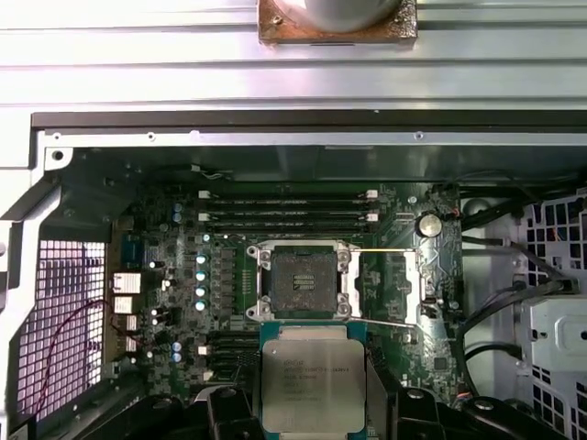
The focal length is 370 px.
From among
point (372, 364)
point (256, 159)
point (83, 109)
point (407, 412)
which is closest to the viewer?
point (407, 412)

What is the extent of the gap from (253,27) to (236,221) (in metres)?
0.20

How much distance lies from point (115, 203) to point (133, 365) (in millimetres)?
150

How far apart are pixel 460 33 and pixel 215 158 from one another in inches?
10.95

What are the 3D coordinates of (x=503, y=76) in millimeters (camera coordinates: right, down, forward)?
(206, -144, 352)

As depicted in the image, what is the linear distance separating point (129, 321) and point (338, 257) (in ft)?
0.62

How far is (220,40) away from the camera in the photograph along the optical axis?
1.195 ft

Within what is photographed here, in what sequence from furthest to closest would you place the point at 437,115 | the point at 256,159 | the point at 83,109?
the point at 83,109
the point at 256,159
the point at 437,115

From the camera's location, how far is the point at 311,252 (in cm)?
32.8

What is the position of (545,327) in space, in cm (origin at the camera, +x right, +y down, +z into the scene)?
(17.0, 7.0, 24.2)

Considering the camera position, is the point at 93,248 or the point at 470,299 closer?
the point at 93,248

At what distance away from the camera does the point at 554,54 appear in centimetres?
35.0

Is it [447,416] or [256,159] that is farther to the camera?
[256,159]

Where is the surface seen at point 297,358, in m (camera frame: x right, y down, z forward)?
(0.002, 0.056, 0.152)

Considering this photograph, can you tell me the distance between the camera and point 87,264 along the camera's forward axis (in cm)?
27.3

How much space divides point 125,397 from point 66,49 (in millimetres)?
340

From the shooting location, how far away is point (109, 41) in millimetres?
365

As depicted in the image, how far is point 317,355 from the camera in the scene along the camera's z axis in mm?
151

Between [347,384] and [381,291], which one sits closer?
[347,384]

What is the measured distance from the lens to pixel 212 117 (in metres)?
0.19

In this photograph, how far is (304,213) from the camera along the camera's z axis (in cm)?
33.1

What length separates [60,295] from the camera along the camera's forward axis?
0.789ft

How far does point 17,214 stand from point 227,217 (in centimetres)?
16.4
